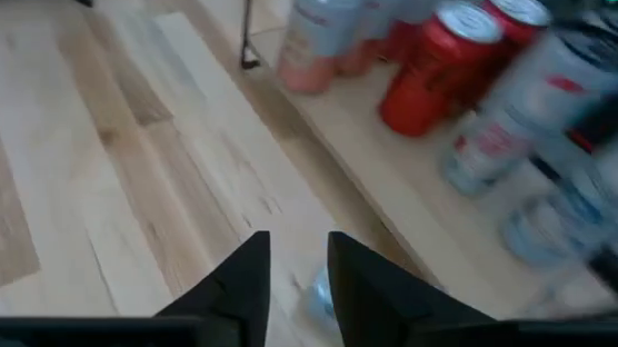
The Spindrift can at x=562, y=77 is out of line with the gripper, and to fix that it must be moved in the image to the left.
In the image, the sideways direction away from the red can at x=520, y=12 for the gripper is left.
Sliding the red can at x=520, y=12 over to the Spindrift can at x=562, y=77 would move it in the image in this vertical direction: down.
